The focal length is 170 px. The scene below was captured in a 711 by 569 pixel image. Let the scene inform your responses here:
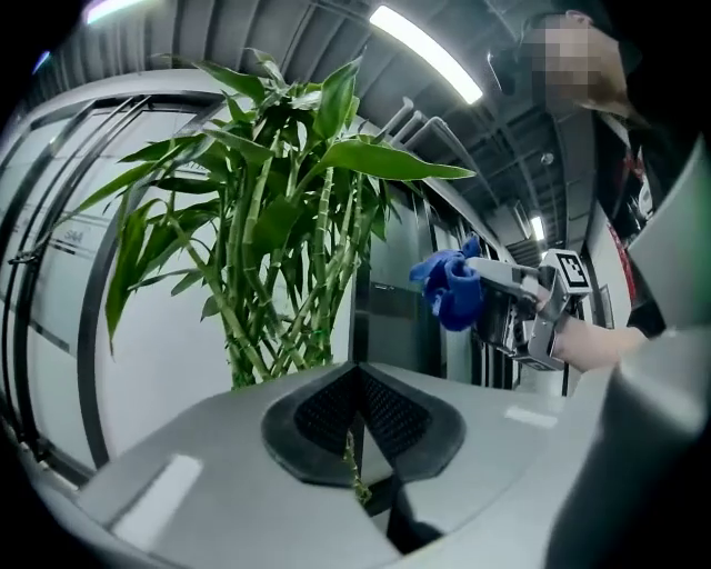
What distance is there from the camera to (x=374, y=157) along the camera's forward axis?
0.166 meters

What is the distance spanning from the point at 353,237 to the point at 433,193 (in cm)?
183.5

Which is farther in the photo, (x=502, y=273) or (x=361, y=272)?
(x=361, y=272)

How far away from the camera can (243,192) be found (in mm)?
196

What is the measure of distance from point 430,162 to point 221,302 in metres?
2.747

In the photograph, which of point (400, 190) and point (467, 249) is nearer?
point (467, 249)

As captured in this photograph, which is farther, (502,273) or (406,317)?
(406,317)

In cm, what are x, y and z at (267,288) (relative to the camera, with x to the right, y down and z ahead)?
(-12.0, 1.0, 21.4)

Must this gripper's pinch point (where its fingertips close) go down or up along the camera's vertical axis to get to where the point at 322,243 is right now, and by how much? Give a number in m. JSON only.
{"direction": "up", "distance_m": 0.107}

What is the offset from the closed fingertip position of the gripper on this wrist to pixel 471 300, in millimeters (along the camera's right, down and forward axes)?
(131, -30, 66)

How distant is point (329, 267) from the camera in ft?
0.928

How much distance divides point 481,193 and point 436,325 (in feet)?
7.971

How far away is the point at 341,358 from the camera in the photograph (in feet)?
2.324

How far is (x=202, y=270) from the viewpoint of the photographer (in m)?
0.200

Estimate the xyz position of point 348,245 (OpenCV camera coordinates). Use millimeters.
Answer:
(-14, -73, 330)

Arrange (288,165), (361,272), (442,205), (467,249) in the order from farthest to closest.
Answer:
1. (442,205)
2. (361,272)
3. (288,165)
4. (467,249)

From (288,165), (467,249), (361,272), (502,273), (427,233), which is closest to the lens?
(502,273)

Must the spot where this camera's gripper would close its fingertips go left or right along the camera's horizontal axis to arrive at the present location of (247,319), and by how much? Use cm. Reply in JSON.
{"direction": "left", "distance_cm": 17.2}

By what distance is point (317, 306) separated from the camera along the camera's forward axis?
0.269 m

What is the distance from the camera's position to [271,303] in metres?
0.205

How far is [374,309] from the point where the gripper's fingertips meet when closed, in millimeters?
838

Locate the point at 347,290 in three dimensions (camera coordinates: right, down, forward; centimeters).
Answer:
(-3.9, 4.6, 81.5)

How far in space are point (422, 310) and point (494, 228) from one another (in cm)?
299.6

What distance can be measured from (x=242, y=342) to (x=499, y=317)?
0.367 m

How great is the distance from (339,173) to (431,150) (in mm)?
2347

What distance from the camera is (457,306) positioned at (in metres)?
0.189

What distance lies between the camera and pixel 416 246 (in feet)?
4.375
